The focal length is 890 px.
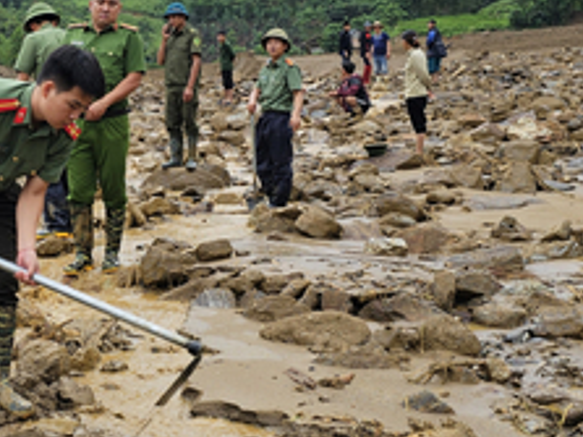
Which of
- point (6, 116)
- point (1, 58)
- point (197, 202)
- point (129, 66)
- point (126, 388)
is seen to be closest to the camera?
point (6, 116)

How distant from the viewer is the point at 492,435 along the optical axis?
4016 millimetres

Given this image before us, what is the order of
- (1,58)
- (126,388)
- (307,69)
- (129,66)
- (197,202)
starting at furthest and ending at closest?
(1,58) → (307,69) → (197,202) → (129,66) → (126,388)

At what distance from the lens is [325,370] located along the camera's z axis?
475 centimetres

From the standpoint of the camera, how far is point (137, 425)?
3.99 meters

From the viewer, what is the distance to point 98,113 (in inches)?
249

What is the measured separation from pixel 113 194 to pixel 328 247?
6.26ft

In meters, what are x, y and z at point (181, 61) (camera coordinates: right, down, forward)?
(-1.25, -1.77, 10.06)

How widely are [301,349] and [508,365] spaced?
1031 mm

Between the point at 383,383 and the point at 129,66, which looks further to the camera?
the point at 129,66

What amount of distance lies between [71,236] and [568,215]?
452 centimetres

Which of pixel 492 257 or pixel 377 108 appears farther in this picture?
pixel 377 108

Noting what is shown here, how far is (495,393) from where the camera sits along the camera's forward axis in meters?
4.51

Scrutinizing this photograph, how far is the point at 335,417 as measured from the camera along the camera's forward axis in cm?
414

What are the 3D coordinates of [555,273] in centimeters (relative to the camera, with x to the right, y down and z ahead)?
(172, 38, 665)

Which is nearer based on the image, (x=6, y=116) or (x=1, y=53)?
(x=6, y=116)

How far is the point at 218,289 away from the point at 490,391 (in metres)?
2.03

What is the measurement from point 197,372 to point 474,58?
1022 inches

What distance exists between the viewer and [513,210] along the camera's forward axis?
9.16 m

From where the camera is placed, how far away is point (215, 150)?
1450 cm

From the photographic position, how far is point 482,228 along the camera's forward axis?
8264mm

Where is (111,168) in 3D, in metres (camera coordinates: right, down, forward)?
(-1.35, -0.37, 6.58)

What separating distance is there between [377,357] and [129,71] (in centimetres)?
305
